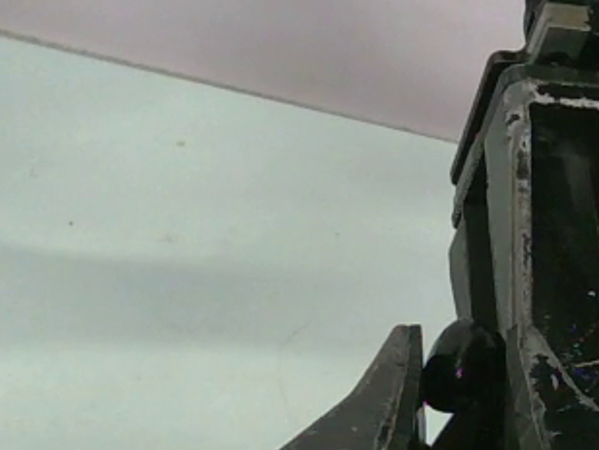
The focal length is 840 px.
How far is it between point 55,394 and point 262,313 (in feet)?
0.463

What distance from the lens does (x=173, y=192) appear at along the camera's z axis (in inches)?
24.12

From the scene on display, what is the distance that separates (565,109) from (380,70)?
637mm

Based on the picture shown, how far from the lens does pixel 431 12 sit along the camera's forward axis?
0.748 metres

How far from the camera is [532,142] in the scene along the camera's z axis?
0.168 m

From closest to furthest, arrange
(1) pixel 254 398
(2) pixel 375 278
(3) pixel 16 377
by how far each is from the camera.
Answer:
(3) pixel 16 377, (1) pixel 254 398, (2) pixel 375 278

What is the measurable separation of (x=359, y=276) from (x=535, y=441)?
53.5cm

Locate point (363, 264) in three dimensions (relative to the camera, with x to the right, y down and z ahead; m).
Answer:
(0.050, 0.030, 0.631)

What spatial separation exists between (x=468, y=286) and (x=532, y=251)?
0.034 meters

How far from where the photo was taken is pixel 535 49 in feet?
0.562

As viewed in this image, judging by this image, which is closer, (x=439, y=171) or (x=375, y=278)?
(x=375, y=278)

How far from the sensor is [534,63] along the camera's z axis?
0.171 m

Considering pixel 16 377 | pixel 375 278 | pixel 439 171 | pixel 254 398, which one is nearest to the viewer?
pixel 16 377

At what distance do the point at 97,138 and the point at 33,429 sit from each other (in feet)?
0.756

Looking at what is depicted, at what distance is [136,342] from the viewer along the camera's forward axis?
51.8cm

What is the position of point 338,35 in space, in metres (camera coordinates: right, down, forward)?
(0.038, -0.169, 0.758)

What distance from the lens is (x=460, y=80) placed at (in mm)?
804

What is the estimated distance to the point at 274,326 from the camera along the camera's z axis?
22.11 inches

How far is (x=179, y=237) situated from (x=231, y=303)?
6.0 cm

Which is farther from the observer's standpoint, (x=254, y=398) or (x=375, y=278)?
(x=375, y=278)

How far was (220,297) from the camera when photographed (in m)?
0.564

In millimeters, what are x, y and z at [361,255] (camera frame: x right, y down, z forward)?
(49, 23, 637)
